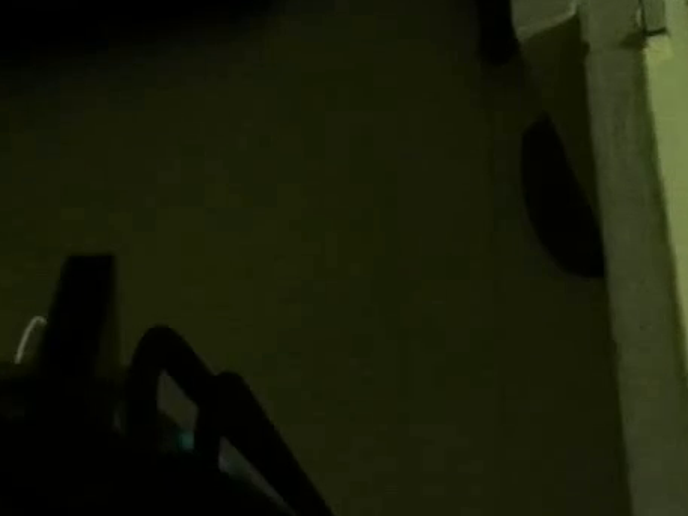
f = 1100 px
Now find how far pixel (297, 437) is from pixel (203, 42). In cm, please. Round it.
Somewhere around 47 cm.
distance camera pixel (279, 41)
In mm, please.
Its depth is about 1158 mm.
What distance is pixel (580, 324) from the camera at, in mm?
Around 904 mm.
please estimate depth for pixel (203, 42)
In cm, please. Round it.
Its depth is about 120 cm.
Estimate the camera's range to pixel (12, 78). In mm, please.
Maybe 1290 mm.
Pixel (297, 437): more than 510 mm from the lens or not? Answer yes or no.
Yes
